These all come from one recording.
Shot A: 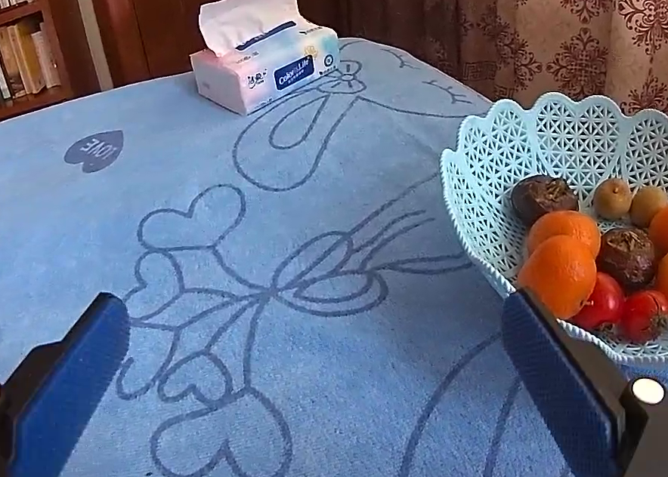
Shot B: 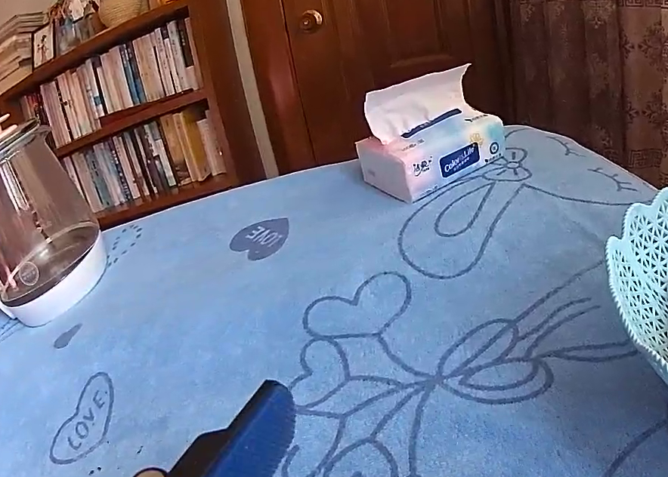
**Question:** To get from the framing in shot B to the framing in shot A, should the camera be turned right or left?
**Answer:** right

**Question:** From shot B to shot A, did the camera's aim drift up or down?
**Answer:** down

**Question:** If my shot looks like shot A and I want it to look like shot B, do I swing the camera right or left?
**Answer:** left

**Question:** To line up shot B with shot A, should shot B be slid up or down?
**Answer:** up

